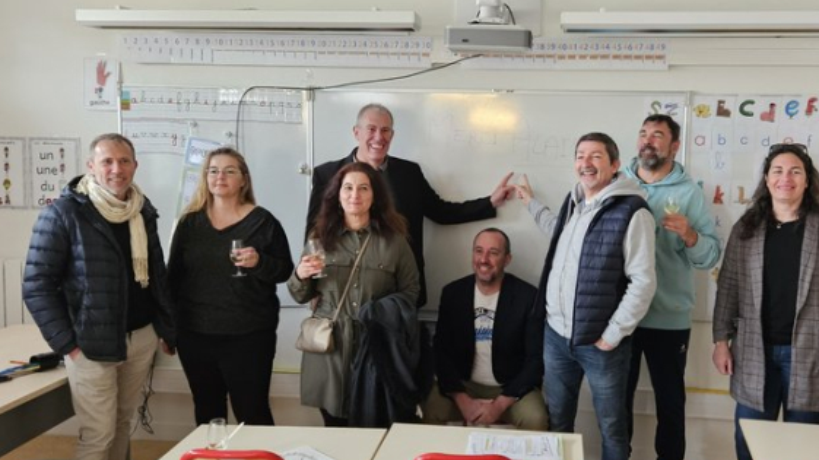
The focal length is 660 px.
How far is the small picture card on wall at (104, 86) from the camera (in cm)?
351.0
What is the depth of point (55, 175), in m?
3.555
